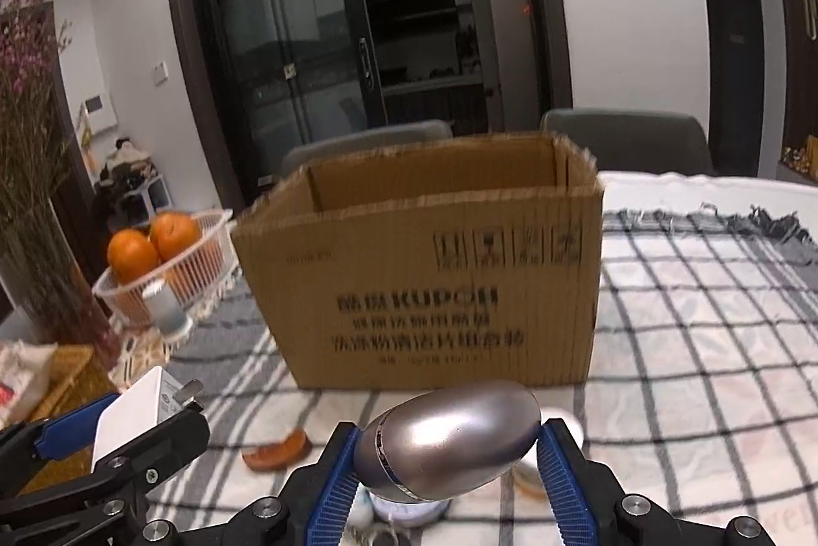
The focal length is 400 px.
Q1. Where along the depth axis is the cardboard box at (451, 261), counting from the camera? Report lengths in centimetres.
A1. about 21.9 centimetres

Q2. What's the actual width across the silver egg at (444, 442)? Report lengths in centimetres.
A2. about 2.7 centimetres

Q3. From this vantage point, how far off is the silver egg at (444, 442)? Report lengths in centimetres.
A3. about 9.2 centimetres

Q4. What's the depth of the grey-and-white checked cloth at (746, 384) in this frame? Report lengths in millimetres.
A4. about 249 millimetres

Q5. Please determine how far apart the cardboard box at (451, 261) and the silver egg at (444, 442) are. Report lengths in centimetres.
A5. about 14.2 centimetres

